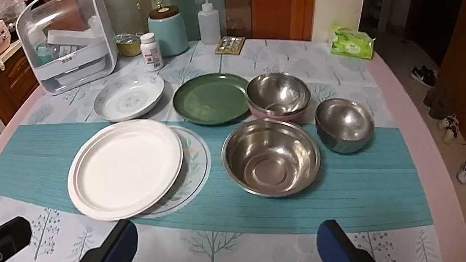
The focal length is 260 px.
Which way, left or right in the camera view, would the pill bottle near 151,51 need to slide to close the horizontal gap with the tissue pack?
right
If the arm reached for the image centre instead of the pill bottle near 151,51, which way would it be off from the pill bottle near 151,51, right or left?
right
With the camera held level facing south, which way from centre lies the floral dish near 129,100, east or west?
east
To keep the tissue pack in the shot while discarding one half, right or left, which half goes?
left
